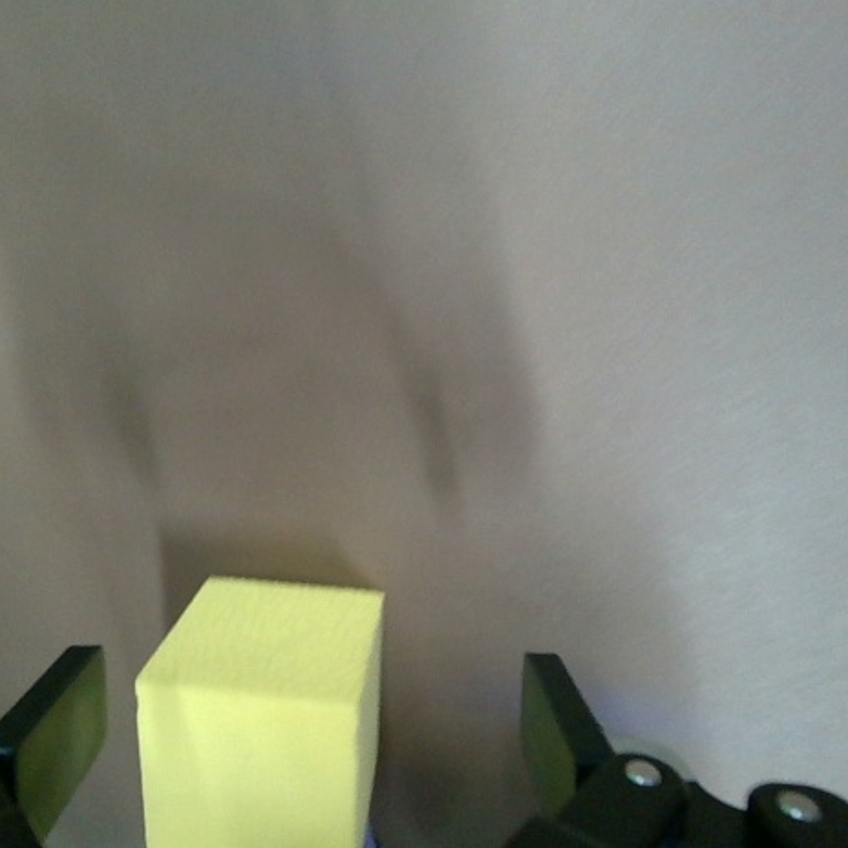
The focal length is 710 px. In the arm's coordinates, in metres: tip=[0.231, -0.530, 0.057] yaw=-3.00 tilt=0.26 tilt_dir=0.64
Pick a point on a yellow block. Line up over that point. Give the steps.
Yellow block: at (258, 688)
Where the gripper would land: (375, 570)
Offset right in the picture ≈ -0.016 m
Offset up in the picture ≈ -0.004 m
Picture right, in the arm's axes = (cos(yaw), sin(yaw)) = (cos(-3.00), sin(-3.00)) = (-0.990, -0.141)
Picture up, in the arm's axes = (-sin(yaw), cos(yaw)) = (0.141, -0.990)
Move = offset right × picture right + offset up × picture up = -0.016 × (-0.990, -0.141) + (-0.004) × (0.141, -0.990) = (0.015, 0.006) m
Target = tip + move = (0.231, -0.530) + (0.015, 0.006) = (0.246, -0.524) m
Distance to move = √(0.015² + 0.006²) = 0.016 m
Lined up to begin with (within 0.02 m)? 0.016 < 0.02, so yes
